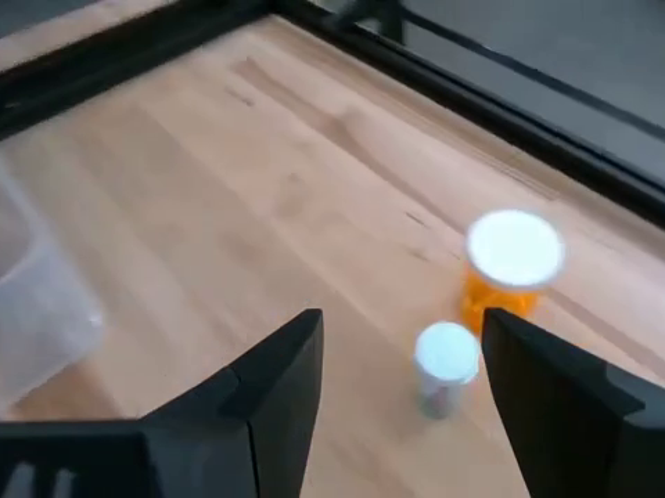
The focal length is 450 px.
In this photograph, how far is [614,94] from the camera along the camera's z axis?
5.447 feet

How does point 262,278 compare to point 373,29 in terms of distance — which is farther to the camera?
point 373,29

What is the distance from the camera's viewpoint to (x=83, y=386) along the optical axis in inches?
10.17

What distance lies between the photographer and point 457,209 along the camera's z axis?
0.994 ft

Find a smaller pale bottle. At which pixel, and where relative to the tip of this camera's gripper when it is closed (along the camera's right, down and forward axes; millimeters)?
(445, 363), offset (28, 29, 75)

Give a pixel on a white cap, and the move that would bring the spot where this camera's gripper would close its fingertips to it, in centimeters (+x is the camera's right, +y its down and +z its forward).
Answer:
(513, 263), offset (6.4, -1.2, 9.2)

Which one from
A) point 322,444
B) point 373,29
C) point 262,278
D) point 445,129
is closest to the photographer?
point 322,444

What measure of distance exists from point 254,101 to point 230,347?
23.2cm

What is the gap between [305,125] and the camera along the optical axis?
0.373 metres

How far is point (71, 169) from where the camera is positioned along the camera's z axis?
371mm

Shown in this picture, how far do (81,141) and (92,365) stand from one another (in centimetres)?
21.5

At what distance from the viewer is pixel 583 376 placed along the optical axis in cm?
6.6

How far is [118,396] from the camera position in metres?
0.253

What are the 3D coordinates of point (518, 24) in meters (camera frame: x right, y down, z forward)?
(0.873, -1.055, 2.021)

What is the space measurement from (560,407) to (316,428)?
0.180 metres

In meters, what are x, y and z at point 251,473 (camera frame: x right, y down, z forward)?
(-0.011, 0.030, 0.060)

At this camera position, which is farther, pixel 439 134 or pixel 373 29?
pixel 373 29

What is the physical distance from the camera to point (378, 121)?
1.205 feet

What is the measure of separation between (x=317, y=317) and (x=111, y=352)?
0.700 feet
